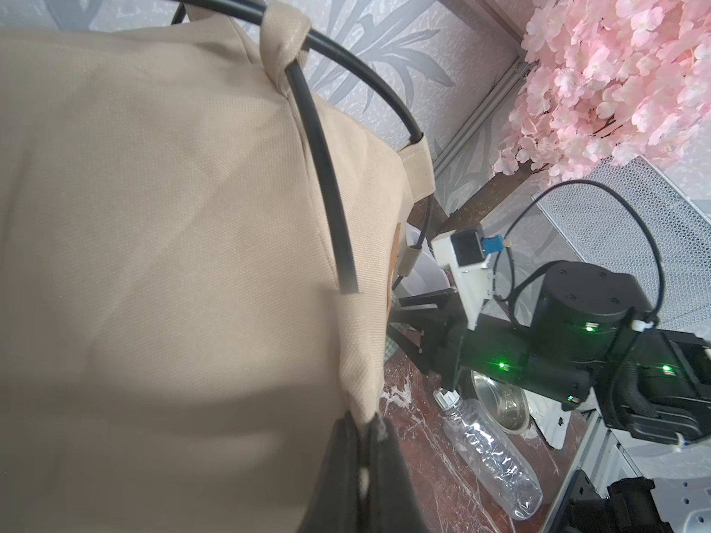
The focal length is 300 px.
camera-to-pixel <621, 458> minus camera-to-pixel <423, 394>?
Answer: Pixel <621, 458> is 177 mm farther back.
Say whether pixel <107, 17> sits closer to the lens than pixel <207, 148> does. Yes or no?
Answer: no
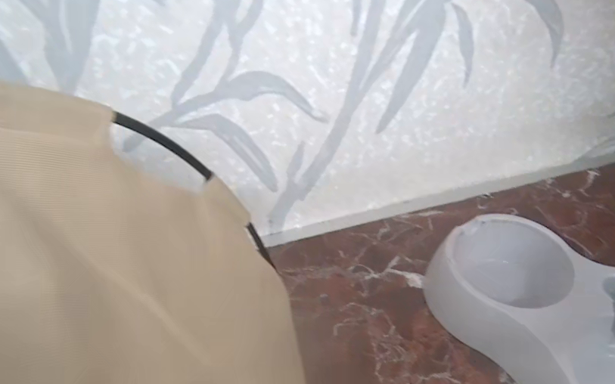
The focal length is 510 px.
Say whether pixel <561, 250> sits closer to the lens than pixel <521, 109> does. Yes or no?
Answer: yes
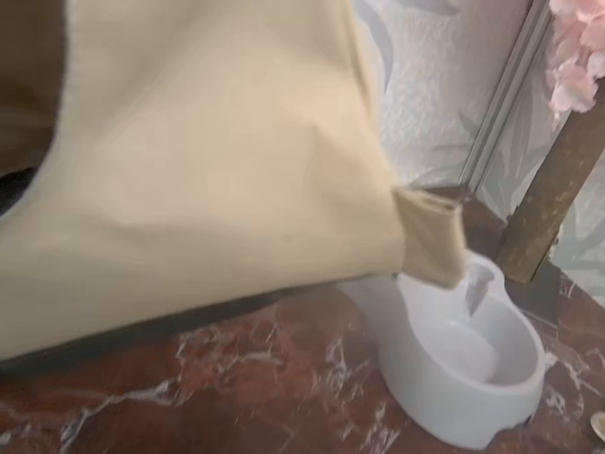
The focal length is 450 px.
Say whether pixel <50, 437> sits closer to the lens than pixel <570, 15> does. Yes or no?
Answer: yes
